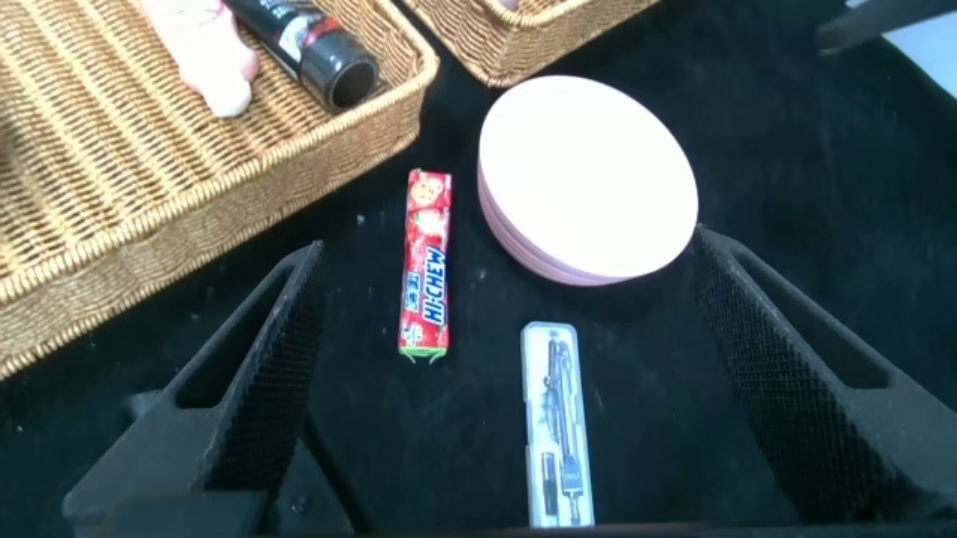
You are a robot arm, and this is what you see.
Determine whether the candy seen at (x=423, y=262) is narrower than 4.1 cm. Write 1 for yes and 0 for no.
1
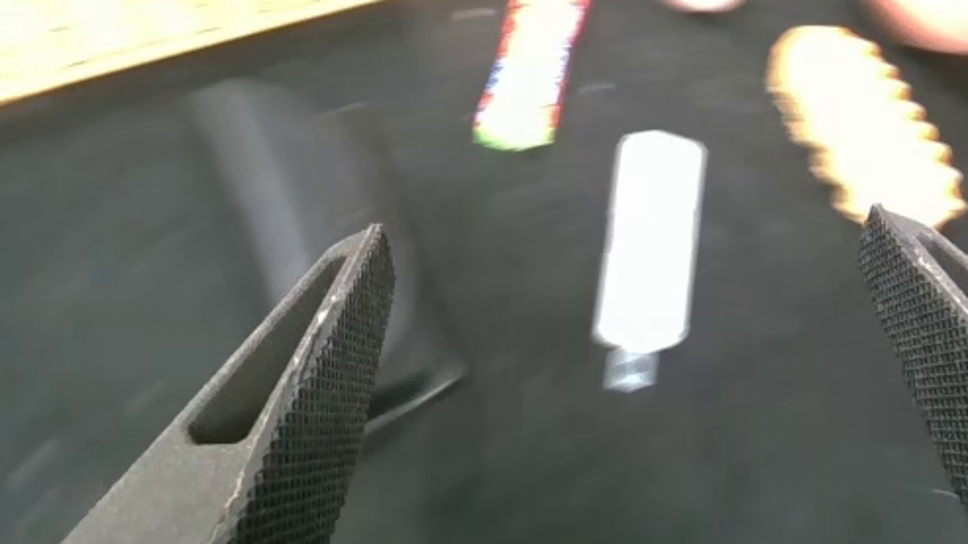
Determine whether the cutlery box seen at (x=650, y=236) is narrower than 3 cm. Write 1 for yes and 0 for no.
0
